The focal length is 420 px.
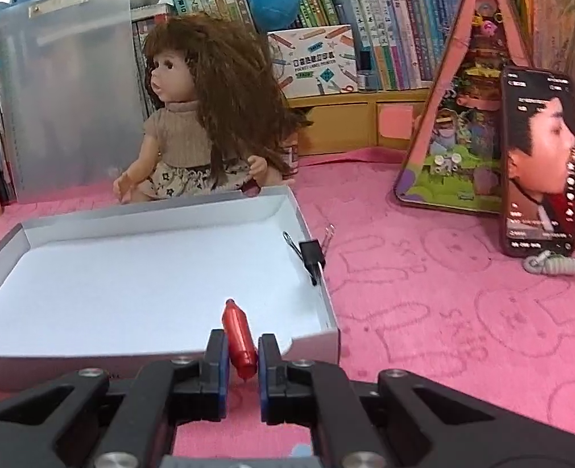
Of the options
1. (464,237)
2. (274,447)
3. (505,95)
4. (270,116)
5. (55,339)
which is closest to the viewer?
(274,447)

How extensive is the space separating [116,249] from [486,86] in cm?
40.8

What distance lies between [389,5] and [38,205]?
592 mm

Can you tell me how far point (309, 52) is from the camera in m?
0.553

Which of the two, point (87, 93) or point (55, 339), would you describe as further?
point (87, 93)

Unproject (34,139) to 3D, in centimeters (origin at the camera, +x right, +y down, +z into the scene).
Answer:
(-37.4, -14.4, 54.2)

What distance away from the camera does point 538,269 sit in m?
0.320

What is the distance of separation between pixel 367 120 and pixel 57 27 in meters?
0.475

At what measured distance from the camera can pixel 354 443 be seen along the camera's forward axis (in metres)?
0.063

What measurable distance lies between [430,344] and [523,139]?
0.673 ft

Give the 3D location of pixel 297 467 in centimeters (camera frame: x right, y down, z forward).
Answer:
(0.2, 3.4, 5.6)

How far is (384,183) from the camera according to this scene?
52.0 centimetres

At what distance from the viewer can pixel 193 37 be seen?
42.5cm

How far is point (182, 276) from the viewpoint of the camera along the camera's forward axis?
0.354 meters

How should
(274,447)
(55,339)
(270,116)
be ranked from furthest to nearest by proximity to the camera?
(270,116)
(55,339)
(274,447)

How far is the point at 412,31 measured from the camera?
1.871 feet

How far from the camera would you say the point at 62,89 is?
0.534 meters

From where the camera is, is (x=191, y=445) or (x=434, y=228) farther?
(x=434, y=228)

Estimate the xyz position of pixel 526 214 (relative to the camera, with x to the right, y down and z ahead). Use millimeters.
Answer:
(216, -18, 339)

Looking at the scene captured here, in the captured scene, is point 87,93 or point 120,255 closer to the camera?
point 120,255

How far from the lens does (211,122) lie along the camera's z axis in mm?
474

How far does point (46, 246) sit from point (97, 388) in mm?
408

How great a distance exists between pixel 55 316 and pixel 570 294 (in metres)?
0.426
